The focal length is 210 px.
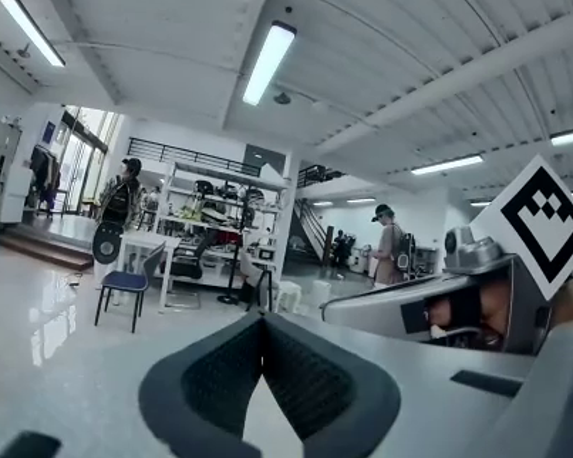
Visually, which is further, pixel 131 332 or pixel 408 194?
pixel 408 194

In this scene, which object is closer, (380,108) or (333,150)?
(380,108)

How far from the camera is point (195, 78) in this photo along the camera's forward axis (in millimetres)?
2255

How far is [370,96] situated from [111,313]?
3721mm

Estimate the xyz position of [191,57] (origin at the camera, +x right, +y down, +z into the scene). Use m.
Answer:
(-1.055, -1.964, 1.853)

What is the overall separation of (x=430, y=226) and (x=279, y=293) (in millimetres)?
4274

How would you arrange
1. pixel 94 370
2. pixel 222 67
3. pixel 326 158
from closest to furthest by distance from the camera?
pixel 94 370, pixel 222 67, pixel 326 158

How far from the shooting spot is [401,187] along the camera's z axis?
504.6 centimetres

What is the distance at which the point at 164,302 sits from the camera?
2037 mm

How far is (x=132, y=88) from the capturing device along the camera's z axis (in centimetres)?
243.2

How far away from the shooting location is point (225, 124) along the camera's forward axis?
3.443 m

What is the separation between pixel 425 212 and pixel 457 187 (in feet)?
3.285

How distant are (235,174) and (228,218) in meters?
0.697

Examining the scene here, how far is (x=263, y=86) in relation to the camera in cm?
187.4

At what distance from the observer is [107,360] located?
105.9 cm

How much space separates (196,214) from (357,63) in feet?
9.208

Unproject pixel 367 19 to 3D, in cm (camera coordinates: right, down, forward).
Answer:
(72.4, -167.1, 124.3)

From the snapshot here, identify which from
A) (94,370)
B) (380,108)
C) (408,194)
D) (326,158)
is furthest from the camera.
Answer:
(408,194)

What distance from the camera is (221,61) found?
6.354 feet

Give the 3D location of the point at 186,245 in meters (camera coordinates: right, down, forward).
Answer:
(-1.435, 0.259, 2.914)

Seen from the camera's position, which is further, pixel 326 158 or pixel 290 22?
pixel 326 158

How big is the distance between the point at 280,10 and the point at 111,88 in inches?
114.02

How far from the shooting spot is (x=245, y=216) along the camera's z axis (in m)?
2.982
